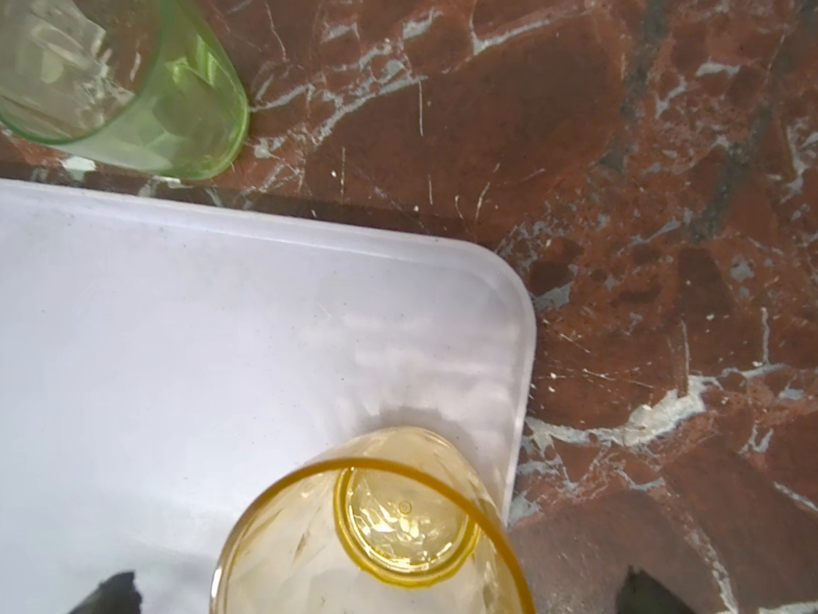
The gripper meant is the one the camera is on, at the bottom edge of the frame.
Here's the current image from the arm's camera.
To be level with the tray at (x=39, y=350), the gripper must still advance 14.9 centimeters.
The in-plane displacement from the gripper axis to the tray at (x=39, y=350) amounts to 17.2 centimeters to the left and 3.3 centimeters down.
